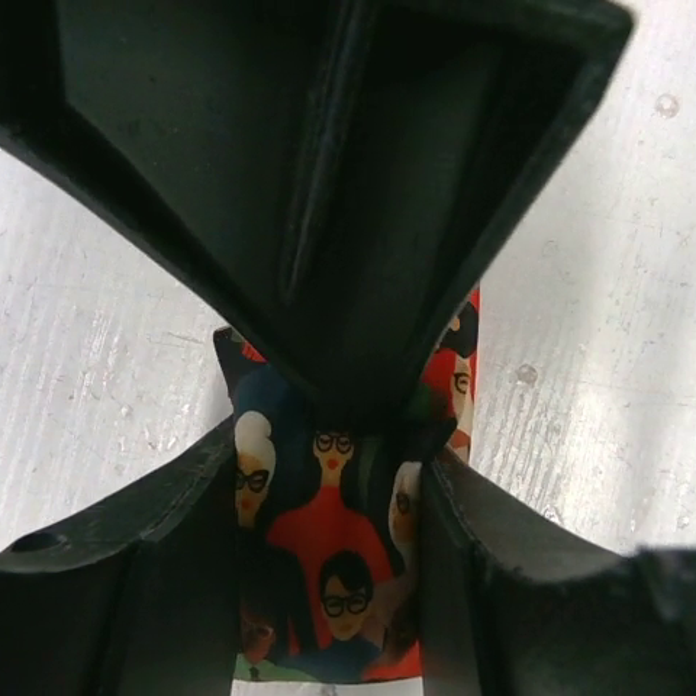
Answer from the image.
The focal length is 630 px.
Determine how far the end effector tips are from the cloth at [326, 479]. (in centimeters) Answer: 4.0 centimetres
